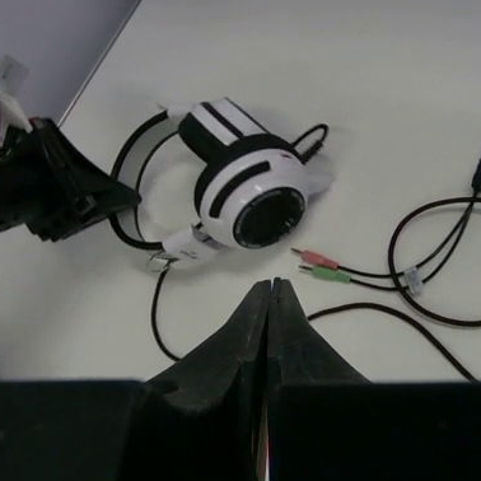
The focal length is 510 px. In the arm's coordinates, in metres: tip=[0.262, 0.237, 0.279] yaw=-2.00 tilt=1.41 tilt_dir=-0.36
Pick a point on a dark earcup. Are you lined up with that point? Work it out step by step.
Dark earcup: pixel (247, 145)
Spot straight below the gripper: (435, 417)
Offset right in the picture: about -0.097 m
Offset up in the picture: about 0.194 m
Picture right, in the arm's axes = (cos(yaw), sin(yaw)) = (cos(-2.00), sin(-2.00)) = (-0.416, -0.909)
Picture up, in the arm's axes = (-sin(yaw), cos(yaw)) = (0.909, -0.416)
Move = offset right * picture right + offset up * picture up = -0.097 * (-0.416, -0.909) + 0.194 * (0.909, -0.416) = (0.217, 0.007) m
New position = tip + move = (0.262, 0.237) + (0.217, 0.007) = (0.479, 0.244) m
Length of the move = sqrt(0.217^2 + 0.007^2) = 0.217 m
Lined up (within 0.02 m)? 0.217 >= 0.02, so no
